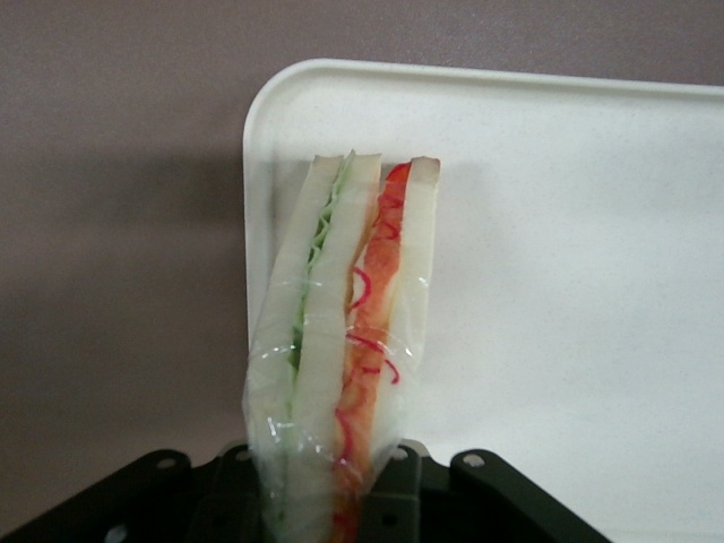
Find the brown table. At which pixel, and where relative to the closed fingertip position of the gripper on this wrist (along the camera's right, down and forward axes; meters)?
[126, 225], offset (-0.099, -0.077, 0.040)

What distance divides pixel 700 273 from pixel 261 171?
0.217 m

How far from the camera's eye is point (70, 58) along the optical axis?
181 millimetres

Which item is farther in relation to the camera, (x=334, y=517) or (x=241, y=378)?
(x=241, y=378)

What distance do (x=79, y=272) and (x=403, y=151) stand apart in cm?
16.5

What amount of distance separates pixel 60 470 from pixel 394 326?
246mm

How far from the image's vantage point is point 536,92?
0.187m

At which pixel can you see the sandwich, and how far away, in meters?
[339, 361], 0.109 meters

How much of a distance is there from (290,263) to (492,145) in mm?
116

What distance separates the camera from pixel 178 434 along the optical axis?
0.243m

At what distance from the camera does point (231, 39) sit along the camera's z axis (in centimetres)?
17.9

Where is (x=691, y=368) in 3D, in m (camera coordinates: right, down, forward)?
(0.174, 0.049, 0.233)

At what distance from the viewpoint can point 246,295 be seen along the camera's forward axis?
0.216m

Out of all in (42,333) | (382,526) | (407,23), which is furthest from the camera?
(42,333)

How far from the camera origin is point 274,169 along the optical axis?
191 millimetres

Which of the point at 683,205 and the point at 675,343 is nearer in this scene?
the point at 683,205

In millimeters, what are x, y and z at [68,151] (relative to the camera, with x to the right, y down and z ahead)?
(-131, -56, 193)

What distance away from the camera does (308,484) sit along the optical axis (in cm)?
9.9

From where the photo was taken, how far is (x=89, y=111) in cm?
18.7
